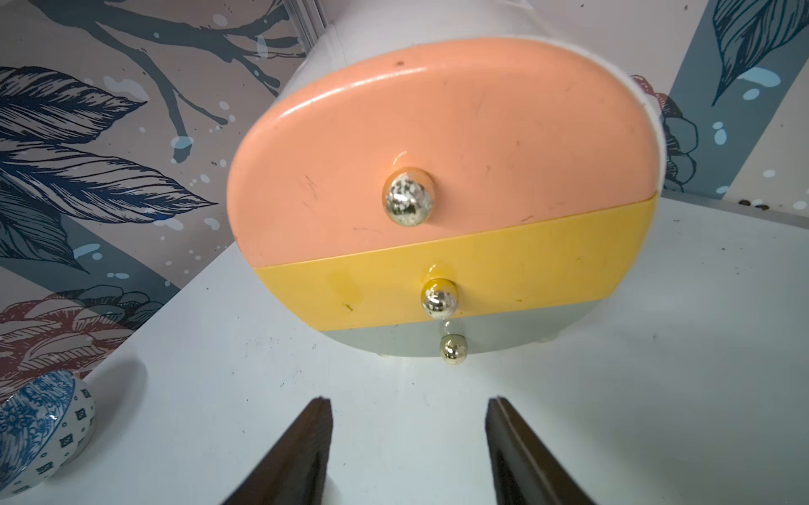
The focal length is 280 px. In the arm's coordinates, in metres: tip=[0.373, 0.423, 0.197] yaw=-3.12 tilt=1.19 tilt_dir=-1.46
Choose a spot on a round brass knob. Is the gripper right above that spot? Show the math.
Round brass knob: at (453, 342)
Going straight down, the gripper lands at: (456, 472)
Error right in the image ≈ 0.012 m
Error up in the image ≈ 0.066 m
Image right, in the arm's axes = (cos(yaw), sin(yaw)) = (cos(-3.12), sin(-3.12)) = (-1.000, -0.022)
Image up, in the arm's axes = (-sin(yaw), cos(yaw)) = (0.022, -1.000)
Move = error right · image right + error up · image up = 0.012 · (-1.000, -0.022) + 0.066 · (0.022, -1.000) = (-0.011, -0.066) m
New position = tip + move = (0.373, 0.423) + (-0.011, -0.066) = (0.362, 0.357) m
Distance to move = √((-0.011)² + (-0.066)²) = 0.067 m
Lined up (within 0.02 m)? 0.067 ≥ 0.02, so no
